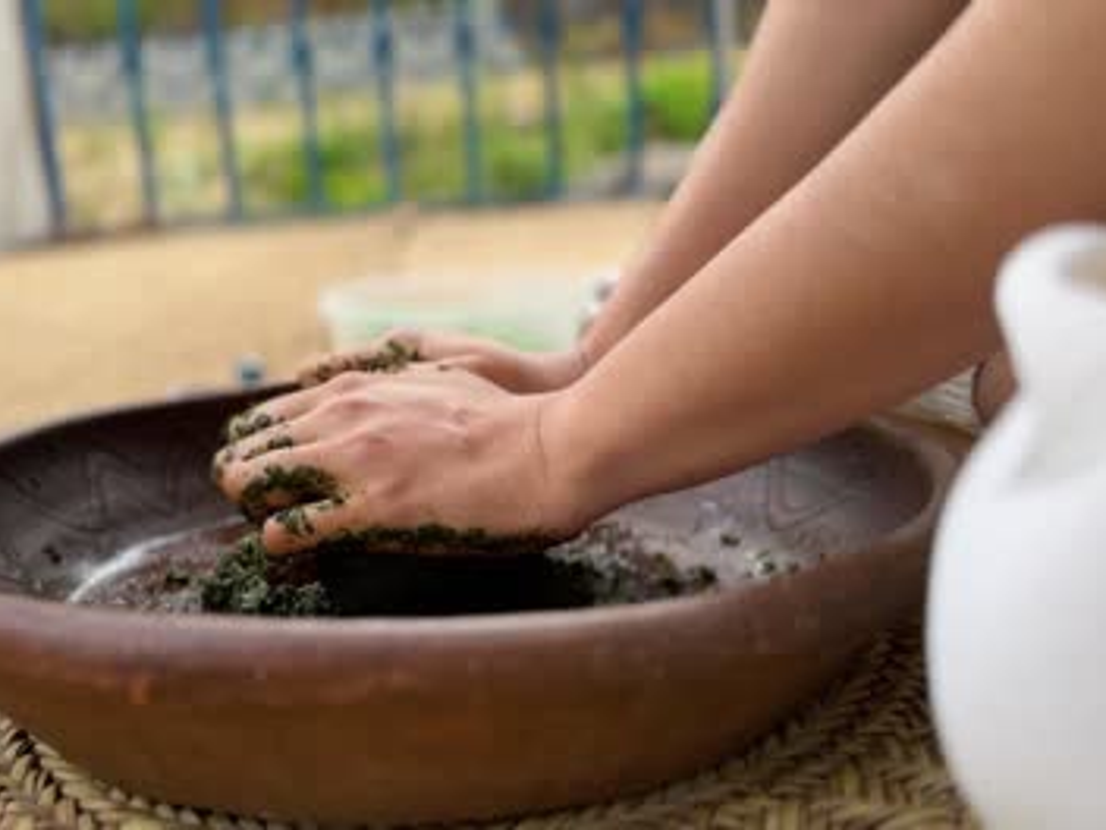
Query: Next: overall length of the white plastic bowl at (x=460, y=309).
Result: 0.190 metres
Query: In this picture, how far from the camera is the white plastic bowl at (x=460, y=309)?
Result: 1.855 metres
